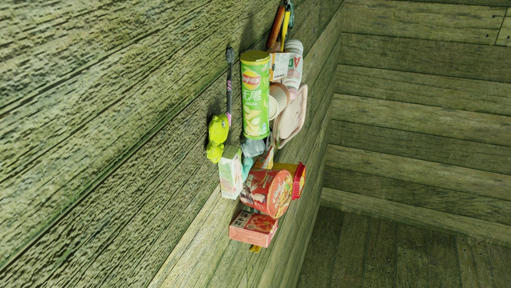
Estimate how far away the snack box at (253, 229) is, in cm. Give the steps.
Opposite edges: (231, 222), (274, 234)
Actual span across the line of sight ~ 12.7 cm
Span in pixels = sqrt((274 - 231)**2 + (234 - 222)**2) = 45 px
Focal length ~ 370 px
Distance from the camera = focal length * actual span / span in pixels = 370 * 12.7 / 45 = 104.4 cm
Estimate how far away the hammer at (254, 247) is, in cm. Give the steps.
Opposite edges: (255, 209), (254, 252)
Actual span across the line of sight ~ 14.3 cm
Span in pixels = sqrt((255 - 254)**2 + (252 - 209)**2) = 43 px
Distance from the camera = focal length * actual span / span in pixels = 370 * 14.3 / 43 = 123.0 cm
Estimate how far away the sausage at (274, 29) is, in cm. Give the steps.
Opposite edges: (283, 5), (269, 48)
Actual span across the line of sight ~ 13.1 cm
Span in pixels = sqrt((283 - 269)**2 + (48 - 5)**2) = 45 px
Distance from the camera = focal length * actual span / span in pixels = 370 * 13.1 / 45 = 107.7 cm
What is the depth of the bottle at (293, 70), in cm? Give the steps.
Opposite edges: (294, 39), (290, 102)
Actual span across the line of sight ~ 19.8 cm
Span in pixels = sqrt((294 - 290)**2 + (102 - 39)**2) = 63 px
Distance from the camera = focal length * actual span / span in pixels = 370 * 19.8 / 63 = 116.3 cm
